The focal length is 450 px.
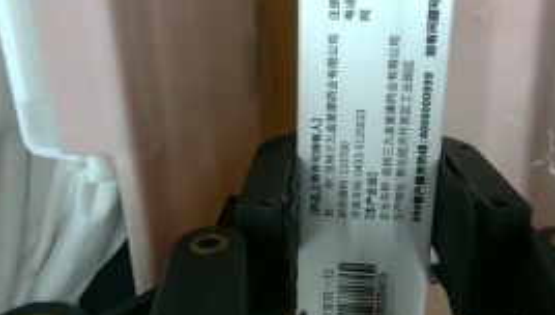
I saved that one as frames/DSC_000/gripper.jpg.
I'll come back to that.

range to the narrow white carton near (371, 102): 3.1 inches
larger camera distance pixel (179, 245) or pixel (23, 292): pixel (23, 292)
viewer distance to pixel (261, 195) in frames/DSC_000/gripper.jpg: 3.0 inches
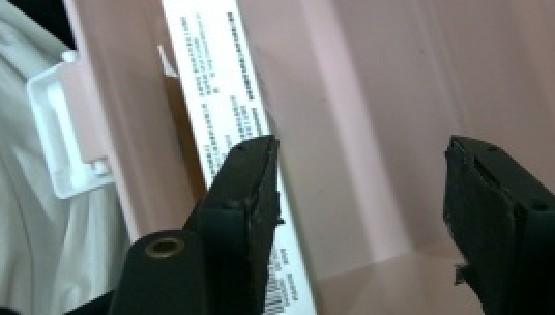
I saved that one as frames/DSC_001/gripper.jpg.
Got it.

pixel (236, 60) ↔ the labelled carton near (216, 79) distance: 0.4 inches
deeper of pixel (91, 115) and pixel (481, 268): pixel (91, 115)
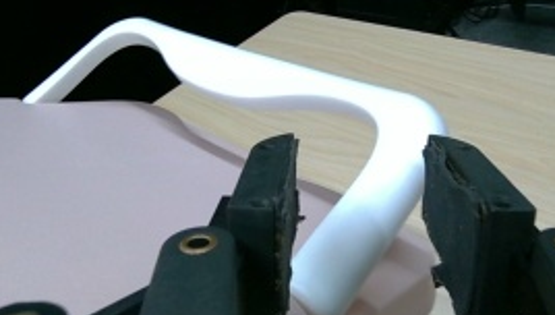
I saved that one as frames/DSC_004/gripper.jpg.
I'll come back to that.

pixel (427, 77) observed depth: 19.7 inches
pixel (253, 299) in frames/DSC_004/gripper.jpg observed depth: 3.0 inches
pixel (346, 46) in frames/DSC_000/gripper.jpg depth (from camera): 3.0 inches
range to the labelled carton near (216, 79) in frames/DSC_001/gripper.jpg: 6.9 inches
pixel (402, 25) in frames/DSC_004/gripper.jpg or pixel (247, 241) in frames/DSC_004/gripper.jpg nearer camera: pixel (247, 241) in frames/DSC_004/gripper.jpg
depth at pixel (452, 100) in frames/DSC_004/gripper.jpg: 18.1 inches
